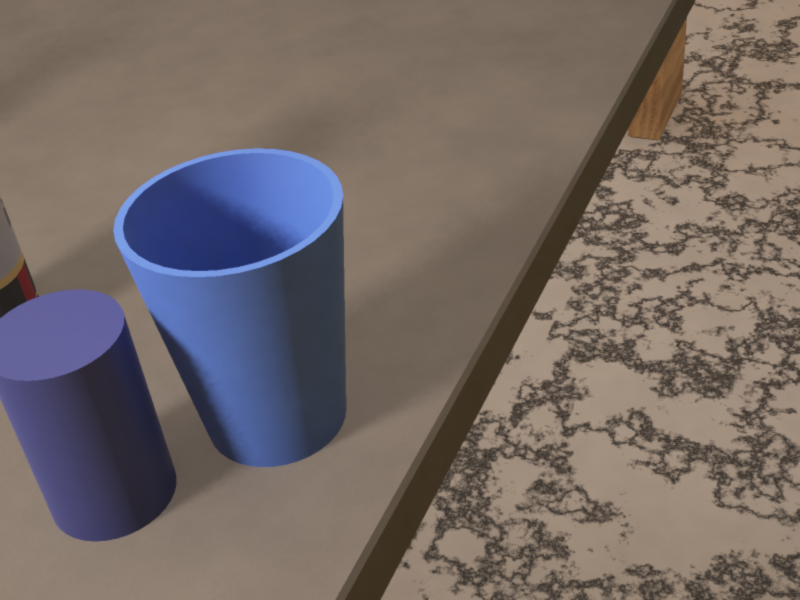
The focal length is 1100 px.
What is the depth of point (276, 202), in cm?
39.2
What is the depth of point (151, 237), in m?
0.376
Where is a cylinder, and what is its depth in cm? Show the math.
Location: (84, 414)
Edge pixels: (42, 295), (121, 536)
Span in the image = √((121 − 42)² + (536 − 295)²) = 254 px
True span ≈ 8.6 cm
Distance from the camera = focal length × true span ÷ span in the image = 1100 × 8.6 ÷ 254 = 37.2 cm
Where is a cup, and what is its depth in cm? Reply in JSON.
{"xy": [252, 316], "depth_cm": 34.1}
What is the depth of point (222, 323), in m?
0.342
